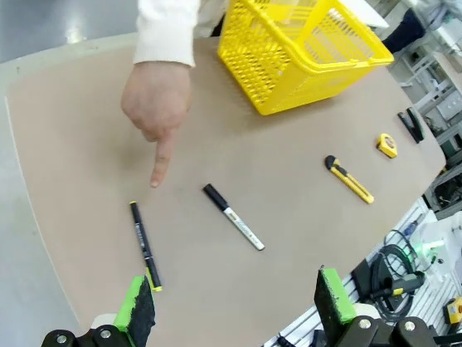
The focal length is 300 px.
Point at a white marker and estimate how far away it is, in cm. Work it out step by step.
Position in the image: (219, 200)
Edges: (205, 185), (261, 249)
Span in the image = sqrt((261 - 205)^2 + (249 - 185)^2) = 85 px
Actual span ≈ 13.5 cm
Distance = focal length * actual span / span in the image = 300 * 13.5 / 85 = 47.6 cm
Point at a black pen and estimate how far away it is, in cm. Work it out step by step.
Position in the image: (139, 228)
Edges: (131, 202), (158, 291)
Span in the image = sqrt((158 - 131)^2 + (291 - 202)^2) = 93 px
Actual span ≈ 13.3 cm
Distance = focal length * actual span / span in the image = 300 * 13.3 / 93 = 42.9 cm
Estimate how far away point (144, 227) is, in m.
0.422
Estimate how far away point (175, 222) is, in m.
0.444
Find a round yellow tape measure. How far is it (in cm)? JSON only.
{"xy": [386, 145], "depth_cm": 70.4}
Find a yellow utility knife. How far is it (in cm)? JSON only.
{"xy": [333, 166], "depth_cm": 60.6}
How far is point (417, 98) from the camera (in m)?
3.070
